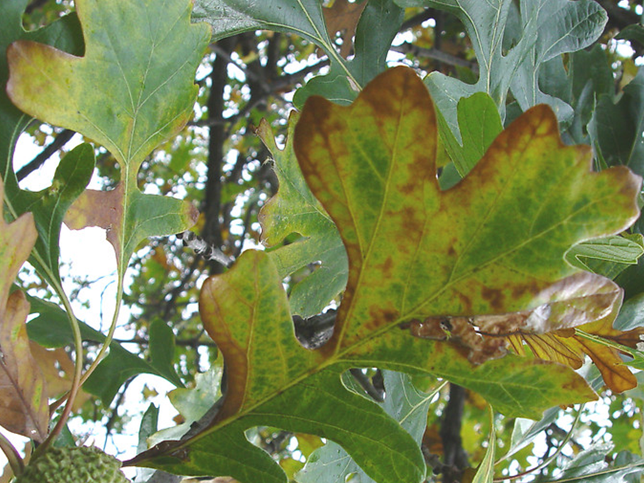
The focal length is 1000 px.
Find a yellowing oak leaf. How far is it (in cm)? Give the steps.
Pixel: (407, 280)
Opposite edges: (169, 469), (581, 145)
Size in the image = sqrt((581 - 169)^2 + (469 - 145)^2) = 524 px
Real size ≈ 11.8 cm
Distance from the camera = focal length * real size / size in the image = 1000 * 11.8 / 524 = 22.5 cm
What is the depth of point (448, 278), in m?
0.227
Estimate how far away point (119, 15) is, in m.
0.246
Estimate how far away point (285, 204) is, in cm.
29.7
